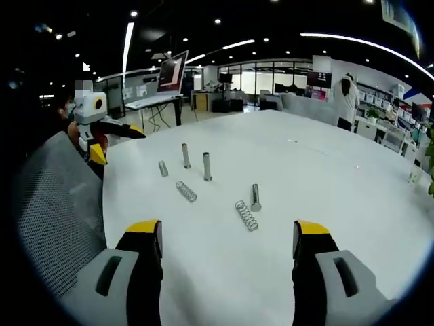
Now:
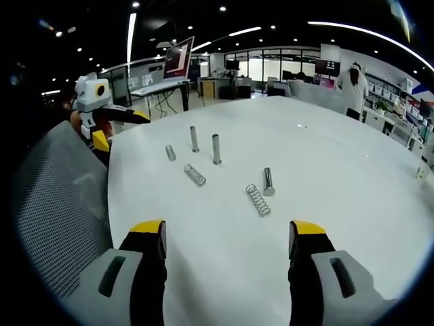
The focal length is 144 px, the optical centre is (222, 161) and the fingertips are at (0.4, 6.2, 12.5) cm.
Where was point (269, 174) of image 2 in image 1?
[257, 190]
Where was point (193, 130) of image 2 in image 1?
[185, 147]
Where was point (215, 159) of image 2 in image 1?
[206, 176]
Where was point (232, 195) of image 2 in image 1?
[221, 211]
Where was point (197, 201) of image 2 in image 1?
[189, 217]
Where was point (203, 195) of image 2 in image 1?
[194, 211]
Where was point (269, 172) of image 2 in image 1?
[257, 188]
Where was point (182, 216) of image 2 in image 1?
[175, 231]
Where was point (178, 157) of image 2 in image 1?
[170, 174]
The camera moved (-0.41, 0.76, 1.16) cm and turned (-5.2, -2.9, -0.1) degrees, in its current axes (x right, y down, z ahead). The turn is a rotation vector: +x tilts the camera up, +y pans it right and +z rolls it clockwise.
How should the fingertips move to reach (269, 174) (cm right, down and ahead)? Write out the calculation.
Match in image 1: (257, 190)
Lens distortion: small
Corrected for the turn = (257, 190) rotated by (5.2, 2.9, 0.1) degrees = (264, 177)
Shift in x = 264 - 269 = -5 px, too small to triangulate
Estimated depth ~ 23.5 cm
Right of the camera ~ 8.0 cm
Down from the camera ~ 2.2 cm
Offset = (right, down, depth) - fingertips = (8.0, 2.2, 23.5) - (0.4, 6.2, 12.5) = (7.6, -4.0, 11.0) cm
Between the fingers? no
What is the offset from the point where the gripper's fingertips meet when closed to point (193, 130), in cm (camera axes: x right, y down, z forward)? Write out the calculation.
Match in image 1: (185, 147)
Lens distortion: small
Corrected for the turn = (185, 147) rotated by (5.2, 2.9, 0.1) degrees = (192, 134)
Shift in y = 134 - 130 = 4 px, too small to triangulate
Estimated depth ~ 29.9 cm
Right of the camera ~ -6.2 cm
Down from the camera ~ -6.8 cm
Offset = (right, down, depth) - fingertips = (-6.2, -6.8, 29.9) - (0.4, 6.2, 12.5) = (-6.6, -13.0, 17.4) cm
Between the fingers? no
